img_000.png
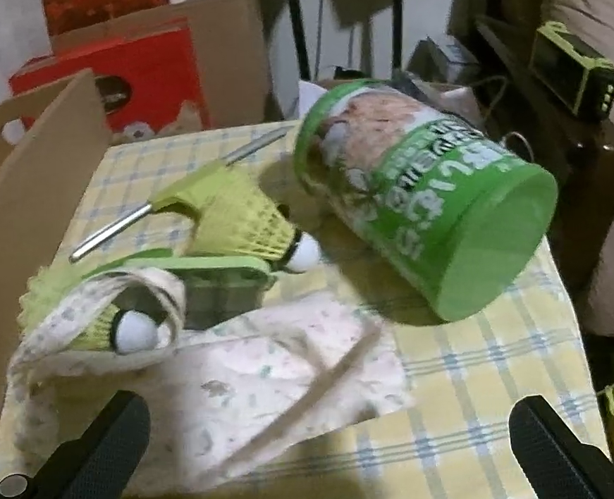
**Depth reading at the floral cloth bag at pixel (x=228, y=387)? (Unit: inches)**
approx. 8.2 inches

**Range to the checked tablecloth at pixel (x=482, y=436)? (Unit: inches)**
approx. 7.9 inches

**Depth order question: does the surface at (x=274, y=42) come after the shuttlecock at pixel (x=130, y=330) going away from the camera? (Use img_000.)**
yes

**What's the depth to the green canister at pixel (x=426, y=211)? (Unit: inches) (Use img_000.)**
approx. 8.3 inches

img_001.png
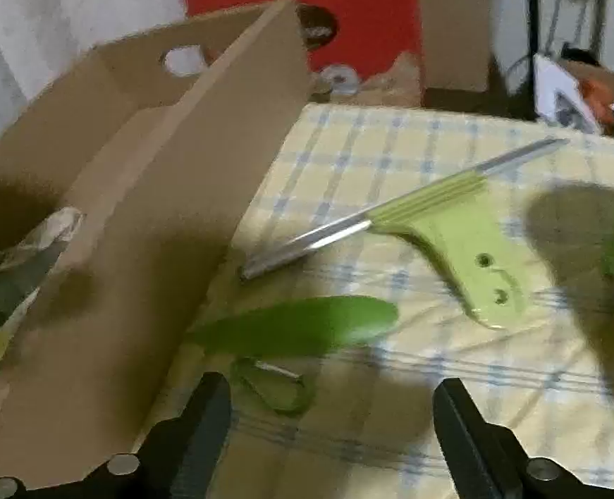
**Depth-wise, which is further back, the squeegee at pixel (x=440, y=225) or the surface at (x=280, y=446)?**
the squeegee at pixel (x=440, y=225)

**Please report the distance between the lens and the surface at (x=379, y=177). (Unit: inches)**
approx. 11.3 inches

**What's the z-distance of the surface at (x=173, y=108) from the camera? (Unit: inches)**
approx. 8.5 inches

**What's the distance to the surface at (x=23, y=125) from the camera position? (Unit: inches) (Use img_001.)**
approx. 12.7 inches

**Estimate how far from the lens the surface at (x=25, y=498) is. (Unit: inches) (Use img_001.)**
approx. 2.4 inches

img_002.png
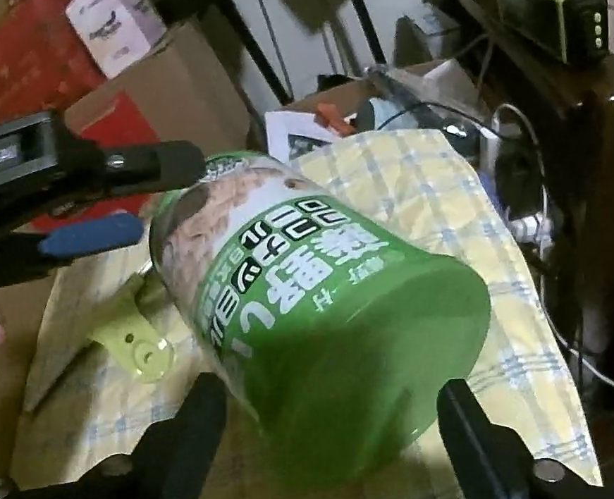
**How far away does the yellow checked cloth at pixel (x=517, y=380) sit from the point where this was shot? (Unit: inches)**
approx. 7.0 inches

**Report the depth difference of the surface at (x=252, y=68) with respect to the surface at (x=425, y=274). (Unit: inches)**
approx. 34.5 inches

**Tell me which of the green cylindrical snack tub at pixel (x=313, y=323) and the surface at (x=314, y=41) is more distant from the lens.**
the surface at (x=314, y=41)

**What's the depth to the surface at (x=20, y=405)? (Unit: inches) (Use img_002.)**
approx. 12.1 inches

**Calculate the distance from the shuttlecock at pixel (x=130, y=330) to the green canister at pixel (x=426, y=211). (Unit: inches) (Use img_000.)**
approx. 6.8 inches

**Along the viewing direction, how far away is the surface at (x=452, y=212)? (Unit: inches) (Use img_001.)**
approx. 8.8 inches

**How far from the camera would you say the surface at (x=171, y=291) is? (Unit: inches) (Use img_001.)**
approx. 8.7 inches

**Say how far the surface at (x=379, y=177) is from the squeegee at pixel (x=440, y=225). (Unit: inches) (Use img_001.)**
approx. 3.1 inches

